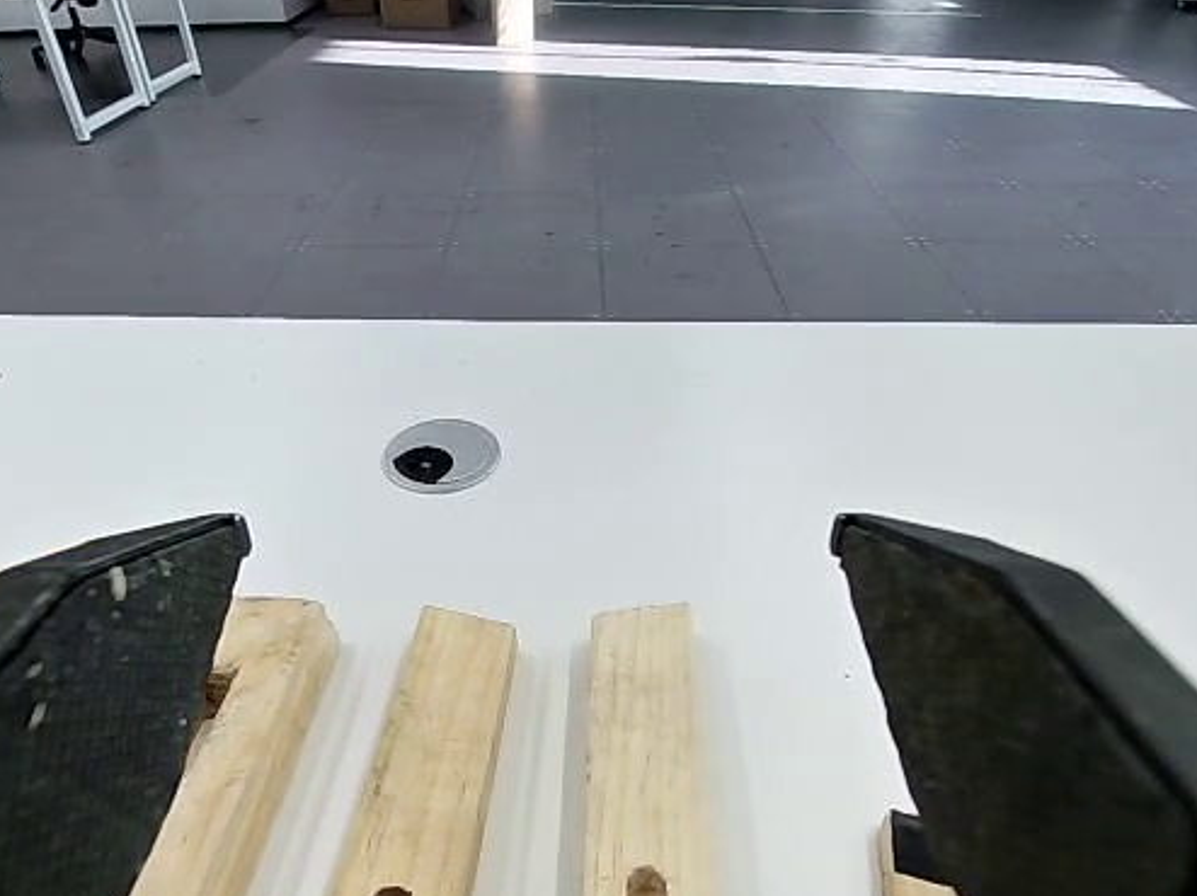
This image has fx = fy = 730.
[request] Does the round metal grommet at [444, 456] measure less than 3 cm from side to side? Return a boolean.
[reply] false
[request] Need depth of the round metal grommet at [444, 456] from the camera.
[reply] 36.2 cm
